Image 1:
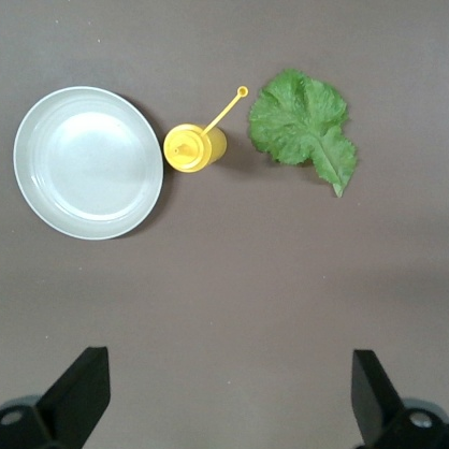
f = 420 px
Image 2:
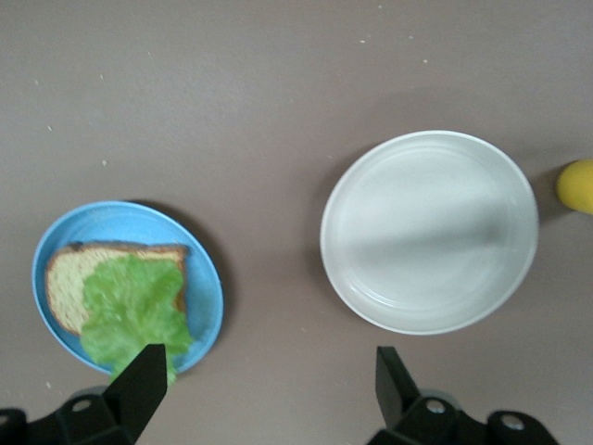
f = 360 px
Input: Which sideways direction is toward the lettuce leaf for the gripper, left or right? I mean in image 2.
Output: Left
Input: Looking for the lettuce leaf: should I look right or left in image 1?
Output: Right
